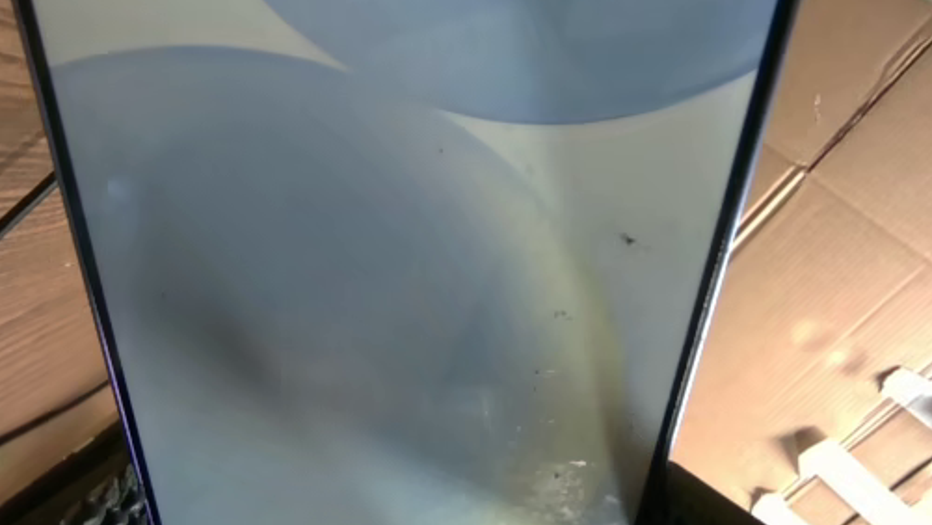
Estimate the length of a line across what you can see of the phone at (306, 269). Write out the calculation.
Physical span ≈ 7.8 cm
Opposite edges: (84, 269), (720, 269)
Span in the image = 720 − 84 = 636 px
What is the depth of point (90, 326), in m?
0.34
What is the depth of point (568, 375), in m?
0.08
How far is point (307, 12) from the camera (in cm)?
6.2
